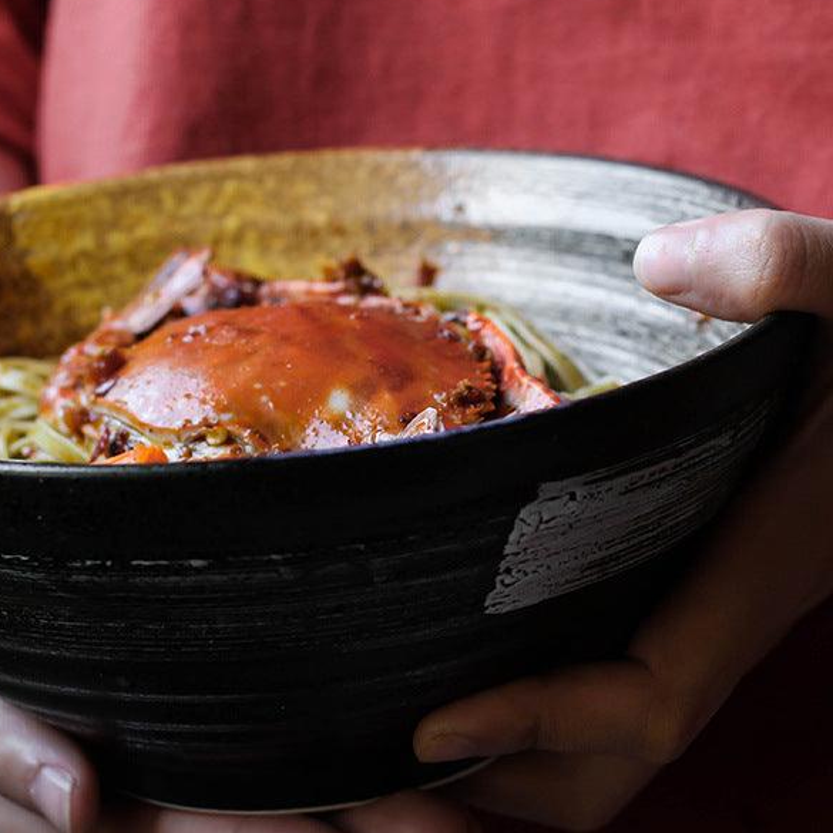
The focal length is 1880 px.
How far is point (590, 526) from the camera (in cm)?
33.2
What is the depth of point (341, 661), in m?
0.336
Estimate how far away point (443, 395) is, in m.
0.399
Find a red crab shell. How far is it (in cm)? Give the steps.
Pixel: (276, 366)
Edge pixels: (54, 375), (520, 362)
Span in the image = √((520 − 54)² + (375 − 362)²) = 466 px
Real span ≈ 10.2 cm
Distance from the camera = focal length × real span ÷ span in the image = 1880 × 10.2 ÷ 466 = 41.2 cm
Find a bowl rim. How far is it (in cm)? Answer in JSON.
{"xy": [244, 462], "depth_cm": 30.8}
